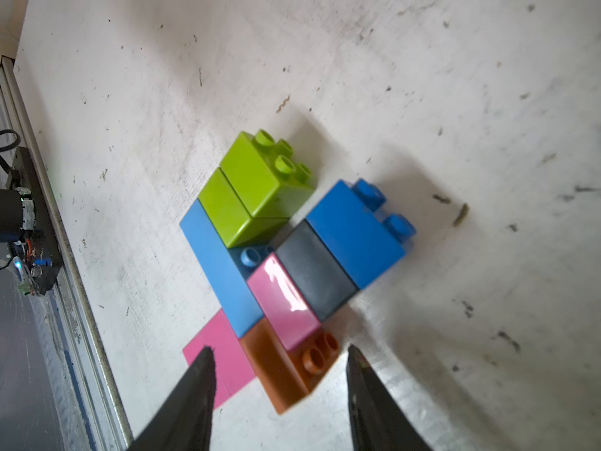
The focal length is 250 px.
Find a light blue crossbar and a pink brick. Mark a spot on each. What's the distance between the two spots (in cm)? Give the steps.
Light blue crossbar: pixel (222, 269), depth ~ 11.6 cm
Pink brick: pixel (281, 301), depth ~ 9.9 cm
Gap across the image ~ 2.8 cm
Depth gap = 11.6 - 9.9 = 1.7 cm
Distance = sqrt(gap across the image**2 + depth gap**2) = sqrt(2.8**2 + 1.7**2) = 3.3 cm
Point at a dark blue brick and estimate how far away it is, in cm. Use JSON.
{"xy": [350, 233], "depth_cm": 8.7}
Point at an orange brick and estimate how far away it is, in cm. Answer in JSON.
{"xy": [284, 374], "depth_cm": 9.7}
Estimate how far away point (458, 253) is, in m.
0.094
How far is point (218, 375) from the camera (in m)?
0.134
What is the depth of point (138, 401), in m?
0.202
